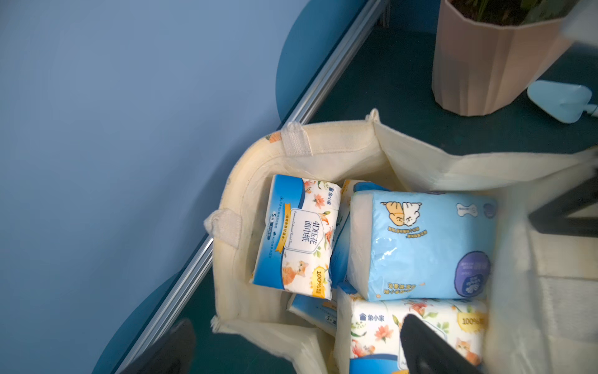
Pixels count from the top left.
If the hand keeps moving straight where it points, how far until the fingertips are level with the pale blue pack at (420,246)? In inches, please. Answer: 3.8 inches
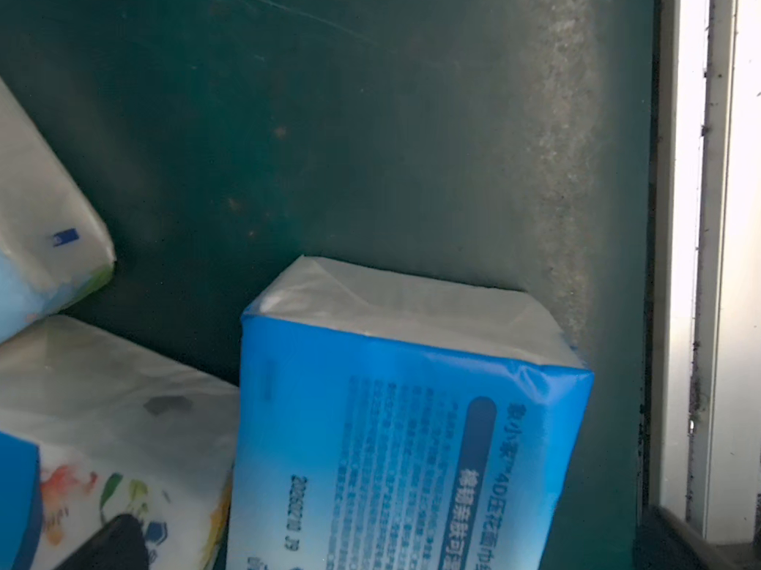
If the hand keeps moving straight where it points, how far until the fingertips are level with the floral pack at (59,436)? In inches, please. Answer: 1.4 inches
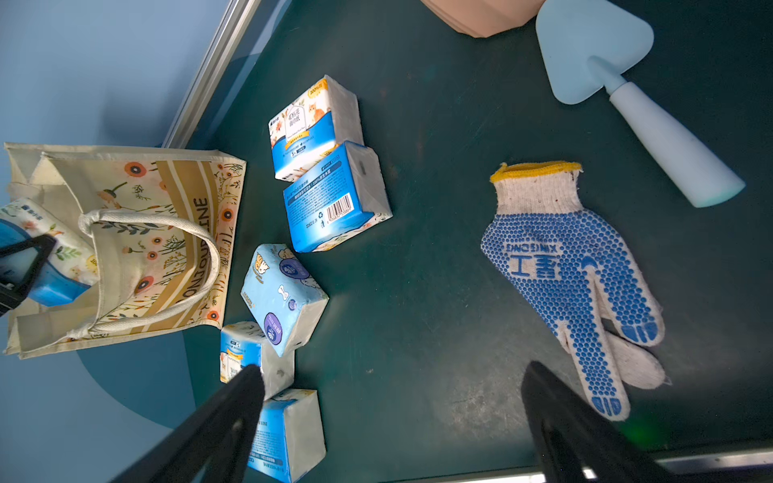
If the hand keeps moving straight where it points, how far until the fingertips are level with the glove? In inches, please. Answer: 5.1 inches
